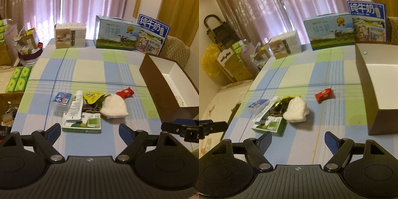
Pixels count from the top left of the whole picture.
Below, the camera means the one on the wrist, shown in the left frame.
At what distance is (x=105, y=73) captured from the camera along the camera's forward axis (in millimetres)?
534

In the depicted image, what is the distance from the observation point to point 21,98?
57.4 cm

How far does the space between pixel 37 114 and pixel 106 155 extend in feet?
0.850

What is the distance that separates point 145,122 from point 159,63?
379 mm

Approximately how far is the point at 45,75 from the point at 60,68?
8.0cm

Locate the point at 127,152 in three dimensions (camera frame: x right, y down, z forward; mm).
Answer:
(19, 34, 68)

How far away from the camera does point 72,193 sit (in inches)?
1.40

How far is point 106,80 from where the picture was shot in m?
0.502

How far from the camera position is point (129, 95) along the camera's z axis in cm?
46.8

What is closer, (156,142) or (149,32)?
(156,142)

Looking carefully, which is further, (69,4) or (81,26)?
(69,4)

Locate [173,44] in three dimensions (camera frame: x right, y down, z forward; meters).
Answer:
(0.642, -0.458, 0.735)

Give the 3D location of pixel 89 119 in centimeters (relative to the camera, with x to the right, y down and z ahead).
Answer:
(-3.0, 5.8, 33.5)

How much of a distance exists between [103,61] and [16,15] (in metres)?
1.571

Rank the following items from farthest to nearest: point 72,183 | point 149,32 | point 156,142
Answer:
point 149,32
point 156,142
point 72,183

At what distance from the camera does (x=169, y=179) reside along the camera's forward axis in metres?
0.039

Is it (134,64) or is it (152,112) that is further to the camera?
(134,64)

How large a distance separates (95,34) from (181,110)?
64.4 cm

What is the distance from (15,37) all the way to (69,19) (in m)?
0.789

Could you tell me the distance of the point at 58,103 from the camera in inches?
12.53

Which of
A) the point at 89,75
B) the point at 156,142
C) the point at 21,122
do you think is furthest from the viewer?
the point at 89,75

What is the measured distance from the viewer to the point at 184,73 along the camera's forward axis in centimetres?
50.0

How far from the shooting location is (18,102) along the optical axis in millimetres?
591
